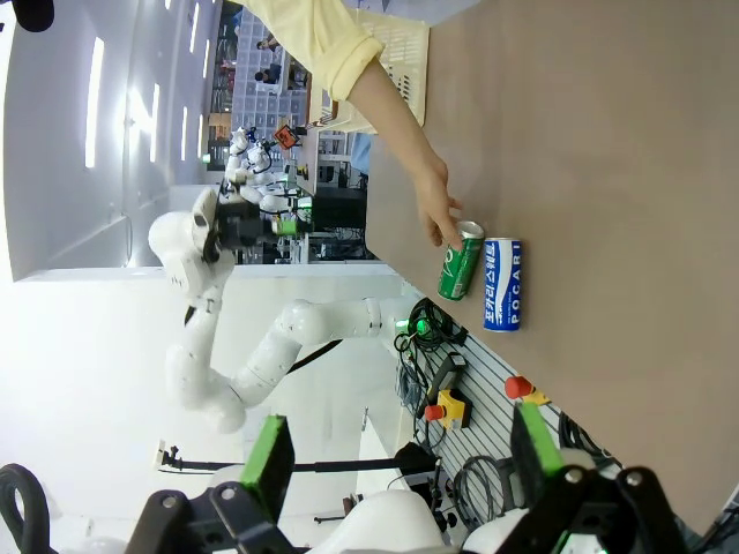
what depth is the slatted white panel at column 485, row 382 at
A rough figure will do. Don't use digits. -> Eighty-nine centimetres
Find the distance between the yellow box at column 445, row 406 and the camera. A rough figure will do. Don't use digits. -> Ninety-five centimetres
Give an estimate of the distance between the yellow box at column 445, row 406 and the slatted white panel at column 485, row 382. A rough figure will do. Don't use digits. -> Twelve centimetres
